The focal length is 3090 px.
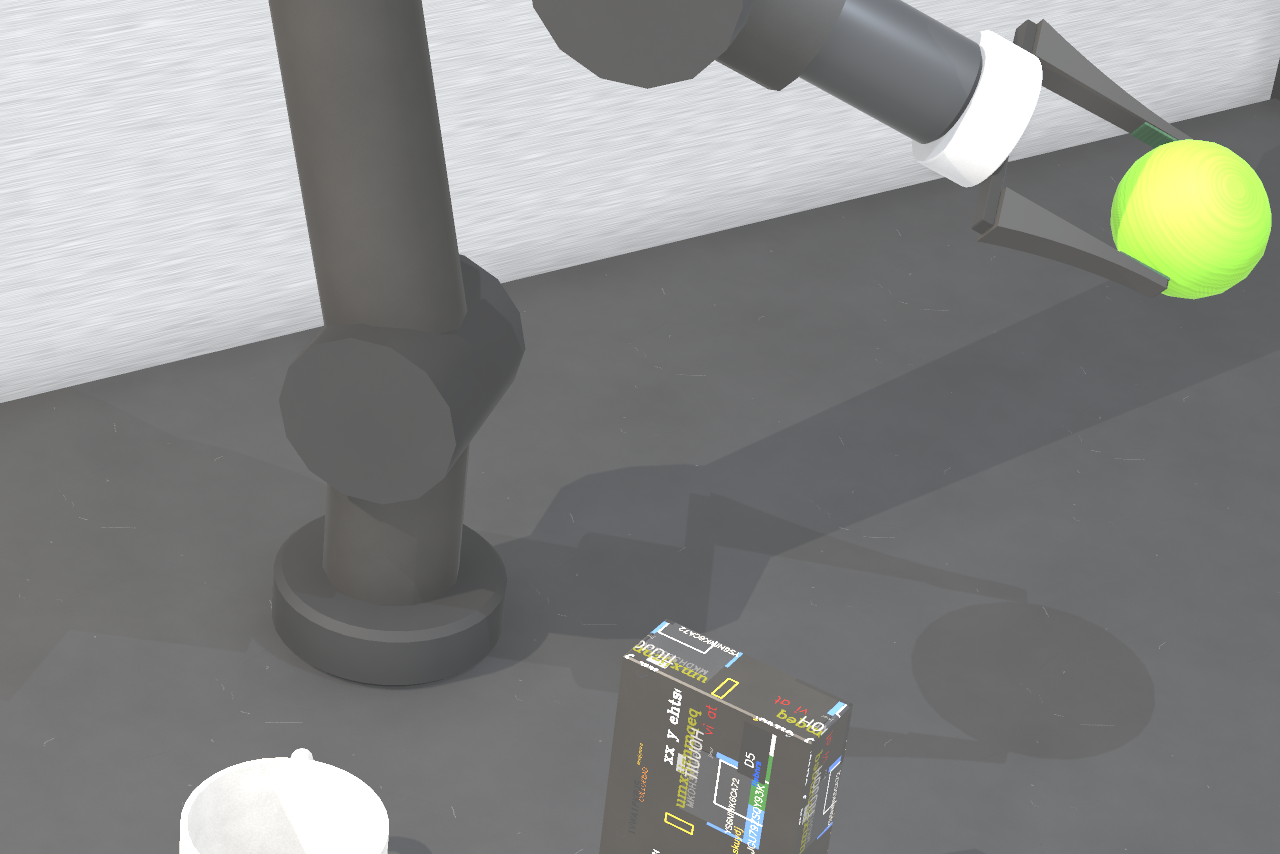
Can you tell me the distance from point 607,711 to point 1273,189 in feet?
2.597

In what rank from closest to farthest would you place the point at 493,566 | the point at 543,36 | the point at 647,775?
the point at 647,775, the point at 493,566, the point at 543,36

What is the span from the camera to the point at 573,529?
5.595 feet

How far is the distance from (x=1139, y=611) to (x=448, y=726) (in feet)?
1.313

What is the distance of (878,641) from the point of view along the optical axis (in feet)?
5.399

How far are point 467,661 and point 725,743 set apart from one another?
284 millimetres

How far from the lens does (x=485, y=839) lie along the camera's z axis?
1.478m

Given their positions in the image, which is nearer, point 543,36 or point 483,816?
point 483,816

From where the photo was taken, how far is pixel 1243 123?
2224mm

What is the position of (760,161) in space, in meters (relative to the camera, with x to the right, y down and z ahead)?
(0.078, -0.172, 2.006)

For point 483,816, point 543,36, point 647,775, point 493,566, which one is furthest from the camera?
point 543,36

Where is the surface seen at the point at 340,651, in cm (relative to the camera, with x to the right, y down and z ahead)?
(-15.1, 11.3, 155.8)

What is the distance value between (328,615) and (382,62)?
0.298 meters

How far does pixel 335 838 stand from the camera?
1.393m

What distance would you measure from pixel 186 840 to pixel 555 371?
22.75 inches

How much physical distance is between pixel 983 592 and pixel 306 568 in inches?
14.77

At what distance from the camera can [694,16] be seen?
1.245m

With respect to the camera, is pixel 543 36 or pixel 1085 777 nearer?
pixel 1085 777

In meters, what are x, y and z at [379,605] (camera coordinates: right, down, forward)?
(-0.132, 0.091, 1.569)

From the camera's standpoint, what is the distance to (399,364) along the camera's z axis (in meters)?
1.472

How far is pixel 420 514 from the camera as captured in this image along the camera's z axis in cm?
154.2

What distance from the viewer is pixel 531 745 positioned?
1.542 m
